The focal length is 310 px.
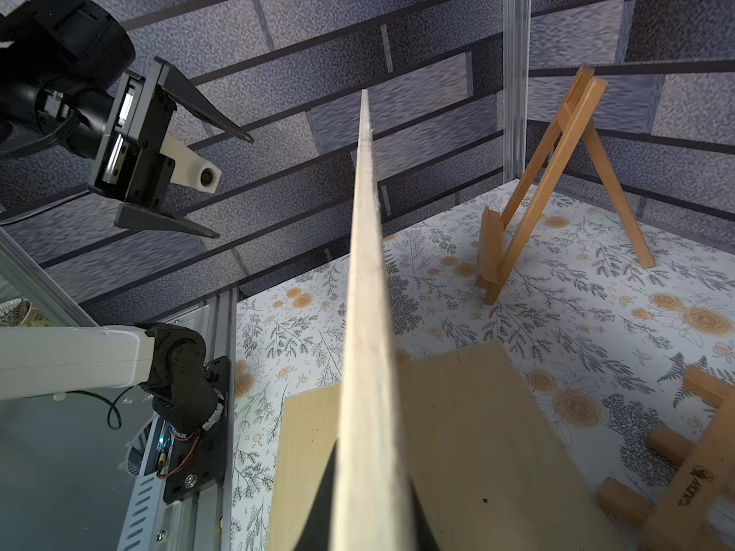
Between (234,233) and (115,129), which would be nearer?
(115,129)

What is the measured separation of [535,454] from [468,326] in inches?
6.85

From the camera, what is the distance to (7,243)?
20.42 inches

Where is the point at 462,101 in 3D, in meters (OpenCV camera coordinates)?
(0.206, -0.353, 0.677)

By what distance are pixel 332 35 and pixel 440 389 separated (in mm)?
568

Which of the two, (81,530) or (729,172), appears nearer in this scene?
(81,530)

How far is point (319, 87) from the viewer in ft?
1.88

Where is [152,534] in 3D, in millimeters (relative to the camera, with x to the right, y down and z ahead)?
(-234, 262, 328)

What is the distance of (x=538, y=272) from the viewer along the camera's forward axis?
1.610 ft

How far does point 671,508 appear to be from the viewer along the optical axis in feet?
0.72

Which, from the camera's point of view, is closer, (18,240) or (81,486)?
(81,486)

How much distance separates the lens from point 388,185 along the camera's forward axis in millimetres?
709

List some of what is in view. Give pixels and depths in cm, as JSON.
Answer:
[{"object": "standing easel", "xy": [552, 181], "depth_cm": 37.8}]

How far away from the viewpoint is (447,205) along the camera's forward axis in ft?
2.59

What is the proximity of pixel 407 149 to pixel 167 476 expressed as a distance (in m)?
0.67

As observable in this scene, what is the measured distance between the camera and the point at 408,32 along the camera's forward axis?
581 mm

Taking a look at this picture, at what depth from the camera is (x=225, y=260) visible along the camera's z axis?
66.1cm

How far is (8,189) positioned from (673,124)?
104.5cm
